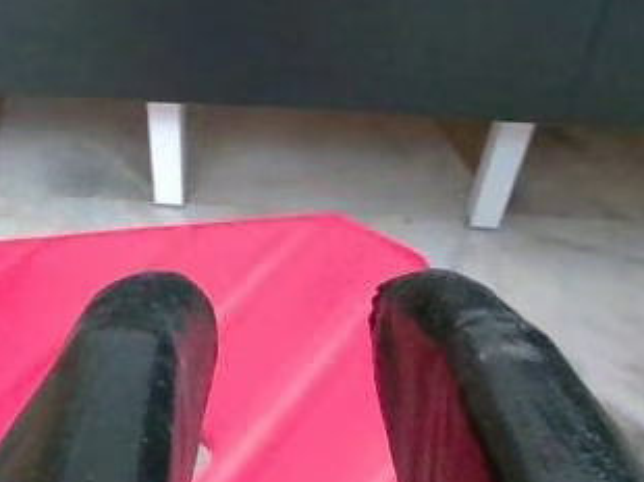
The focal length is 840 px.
From where the picture was taken, pixel (x=406, y=287) is about 92 mm away.
From where the picture was taken, pixel (x=142, y=306) is about 76 mm away.
From where the picture was taken, pixel (x=90, y=215) is about 1054 mm away.
From where the picture was taken, pixel (x=549, y=229) is about 1155 mm away.
From where the picture was taken, pixel (x=198, y=302) is about 86 mm away.
From where the picture was taken, pixel (x=539, y=416) is about 64 mm away.
Along the camera's viewing axis, pixel (x=582, y=316) is 1025 mm out.
